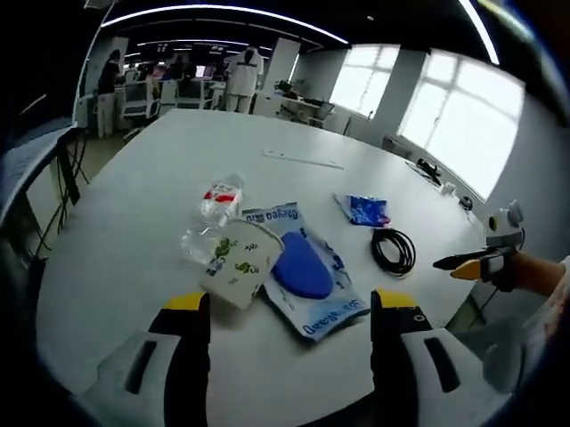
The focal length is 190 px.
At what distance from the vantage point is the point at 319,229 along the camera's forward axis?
33.2cm

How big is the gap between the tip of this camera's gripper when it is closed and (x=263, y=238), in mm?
69

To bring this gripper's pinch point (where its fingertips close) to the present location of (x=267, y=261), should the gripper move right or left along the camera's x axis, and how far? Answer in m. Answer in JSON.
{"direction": "left", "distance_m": 0.020}

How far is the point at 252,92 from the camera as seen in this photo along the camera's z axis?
2302mm

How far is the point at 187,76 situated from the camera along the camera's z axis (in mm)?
1683

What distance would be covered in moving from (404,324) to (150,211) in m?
0.34

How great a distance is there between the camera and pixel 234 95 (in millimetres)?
2248

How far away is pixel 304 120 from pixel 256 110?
931 millimetres

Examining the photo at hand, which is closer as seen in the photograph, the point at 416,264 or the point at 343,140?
the point at 416,264

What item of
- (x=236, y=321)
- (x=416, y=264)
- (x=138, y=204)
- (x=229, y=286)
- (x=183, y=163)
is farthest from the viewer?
(x=183, y=163)

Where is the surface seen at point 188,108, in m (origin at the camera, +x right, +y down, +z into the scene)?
(-1.431, -1.447, 2.052)

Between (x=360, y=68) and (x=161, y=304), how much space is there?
4.72m

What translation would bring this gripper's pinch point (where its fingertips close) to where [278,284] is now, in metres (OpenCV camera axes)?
(-0.012, 0.038, 0.091)

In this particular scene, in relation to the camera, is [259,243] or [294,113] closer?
[259,243]

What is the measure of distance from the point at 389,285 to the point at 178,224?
35.3 cm

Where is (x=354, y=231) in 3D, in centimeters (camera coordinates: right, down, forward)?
(12.6, 4.1, 35.8)

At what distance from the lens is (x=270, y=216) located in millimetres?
294

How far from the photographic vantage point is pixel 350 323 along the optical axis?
0.661 feet

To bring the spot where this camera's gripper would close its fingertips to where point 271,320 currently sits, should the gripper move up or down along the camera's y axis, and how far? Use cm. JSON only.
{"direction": "down", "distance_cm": 7.2}

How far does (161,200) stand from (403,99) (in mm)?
3412

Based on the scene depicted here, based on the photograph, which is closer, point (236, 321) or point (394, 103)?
point (236, 321)

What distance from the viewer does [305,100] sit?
328.2 cm

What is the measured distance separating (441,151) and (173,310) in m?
2.89

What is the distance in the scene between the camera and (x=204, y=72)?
7.419ft

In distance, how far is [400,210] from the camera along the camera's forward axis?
51.4cm

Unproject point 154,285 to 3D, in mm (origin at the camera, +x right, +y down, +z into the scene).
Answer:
(-161, 87, 166)

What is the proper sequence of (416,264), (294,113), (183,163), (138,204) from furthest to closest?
(294,113), (183,163), (416,264), (138,204)
